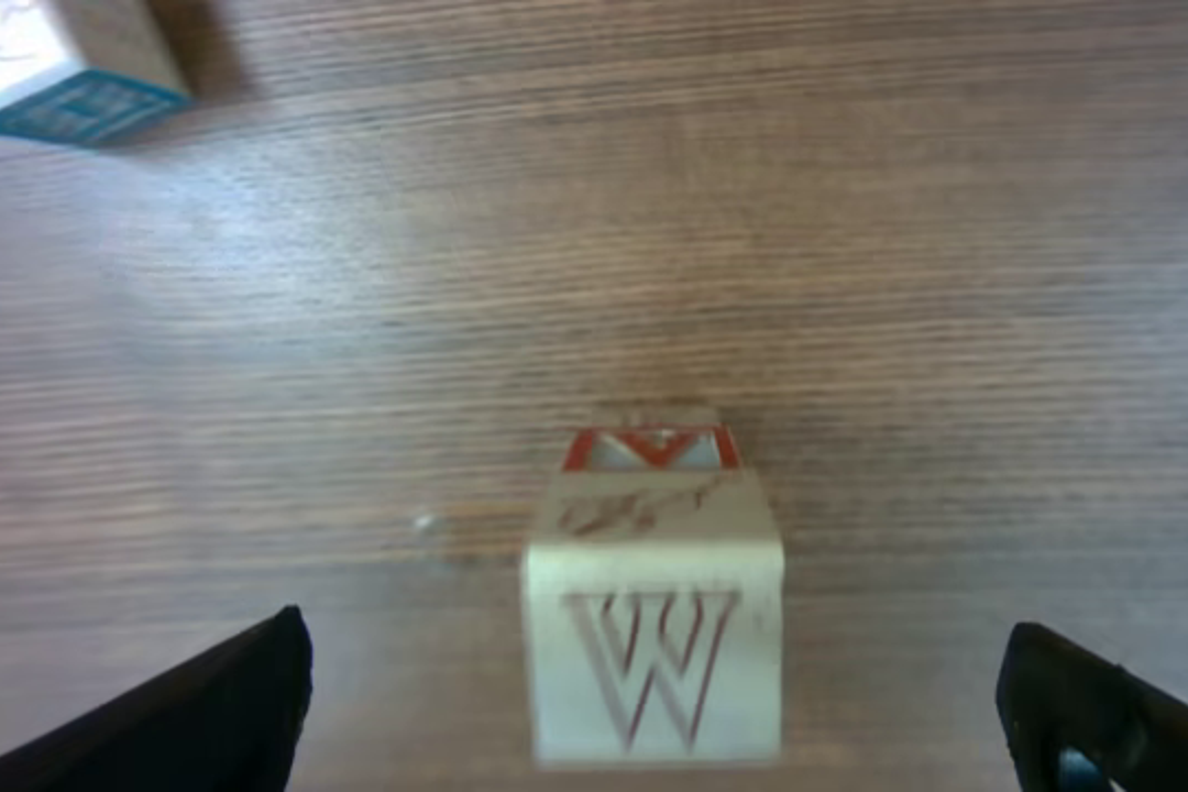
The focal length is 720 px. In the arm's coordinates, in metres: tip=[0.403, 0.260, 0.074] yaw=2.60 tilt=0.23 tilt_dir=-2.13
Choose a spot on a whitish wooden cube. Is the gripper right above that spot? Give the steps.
Whitish wooden cube: at (654, 553)
Spot straight below the gripper: (653, 656)
Gap right in the image ≈ 0.000 m
Gap up in the image ≈ 0.019 m
Image right, in the arm's axes = (cos(yaw), sin(yaw)) = (cos(2.60), sin(2.60)) = (-0.857, 0.516)
Image up, in the arm's axes = (-sin(yaw), cos(yaw)) = (-0.516, -0.857)
Move = gap right × image right + gap up × image up = 0.000 × (-0.857, 0.516) + 0.019 × (-0.516, -0.857) = (-0.010, -0.016) m
Goal = tip + move = (0.403, 0.260) + (-0.010, -0.016) = (0.393, 0.244) m
Distance to move = √((-0.010)² + (-0.016)²) = 0.019 m
Lined up (within 0.02 m)? 0.019 < 0.02, so yes
